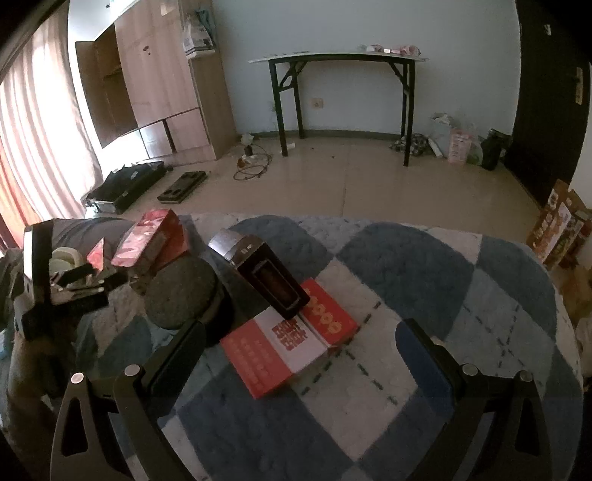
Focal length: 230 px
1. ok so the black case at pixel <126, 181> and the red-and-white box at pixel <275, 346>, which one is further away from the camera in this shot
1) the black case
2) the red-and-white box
1
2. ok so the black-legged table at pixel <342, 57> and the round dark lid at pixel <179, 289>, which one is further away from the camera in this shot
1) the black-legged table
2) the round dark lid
1
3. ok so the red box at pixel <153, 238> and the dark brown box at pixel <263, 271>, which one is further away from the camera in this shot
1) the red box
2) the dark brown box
1
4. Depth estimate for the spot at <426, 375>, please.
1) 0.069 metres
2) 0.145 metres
1
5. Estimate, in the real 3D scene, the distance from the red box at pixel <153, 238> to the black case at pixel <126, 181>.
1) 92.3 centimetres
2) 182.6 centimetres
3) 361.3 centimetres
2
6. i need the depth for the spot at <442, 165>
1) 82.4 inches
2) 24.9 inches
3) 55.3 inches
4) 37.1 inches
3
